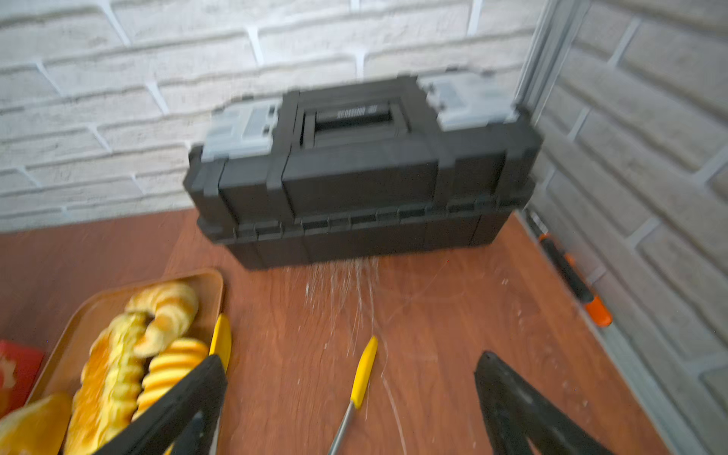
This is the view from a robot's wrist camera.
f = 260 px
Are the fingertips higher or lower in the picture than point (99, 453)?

higher

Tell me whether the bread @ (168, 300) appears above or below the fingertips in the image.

above

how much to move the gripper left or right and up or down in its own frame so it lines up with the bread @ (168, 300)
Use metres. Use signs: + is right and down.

[-0.241, 0.144]

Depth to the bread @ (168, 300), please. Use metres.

0.331

